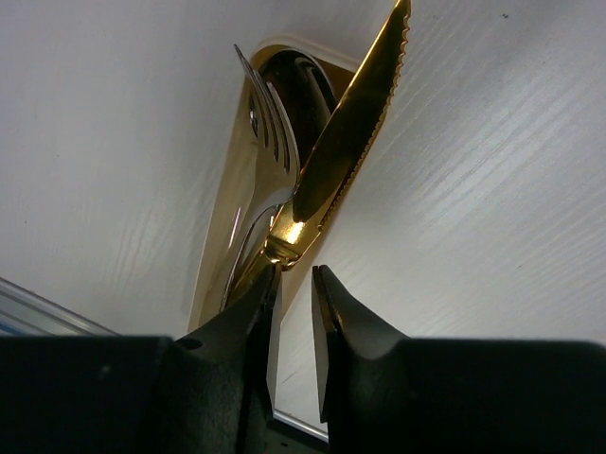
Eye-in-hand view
- What's the camera's distance to pixel (426,55)? I need it in meters. Number only.
= 0.124
- In terms of distance to the camera, which is greater: pixel (464,16) or pixel (270,429)?
= pixel (464,16)
- I want to know how far pixel (558,30) is from the camera. I need it in meters. Number only.
= 0.113
- What is the distance between the camera and pixel (516,134)? I need it in meters. Number only.
= 0.134
- depth check: pixel (248,305) vs pixel (227,47), which is farther
= pixel (227,47)
- what's the real distance pixel (248,305) to pixel (516,134)
I need it in meters. Number only.
= 0.113
